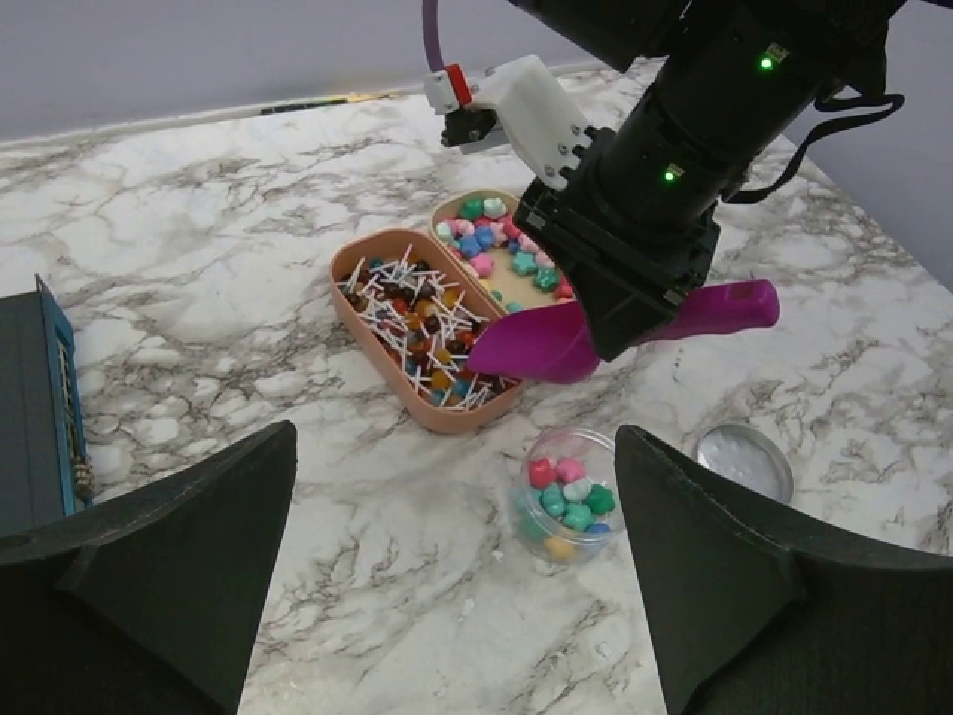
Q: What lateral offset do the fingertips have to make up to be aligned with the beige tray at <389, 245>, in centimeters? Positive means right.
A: -7.6
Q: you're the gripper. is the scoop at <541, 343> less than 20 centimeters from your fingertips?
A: No.
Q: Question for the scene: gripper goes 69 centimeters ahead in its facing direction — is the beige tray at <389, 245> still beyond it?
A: No.
